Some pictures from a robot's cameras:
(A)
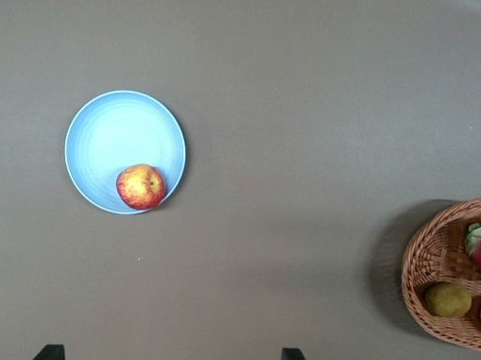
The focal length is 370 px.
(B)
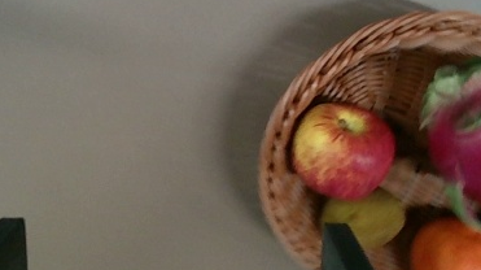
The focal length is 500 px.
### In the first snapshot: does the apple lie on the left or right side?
Left.

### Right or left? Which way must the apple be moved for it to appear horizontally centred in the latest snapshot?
Left.

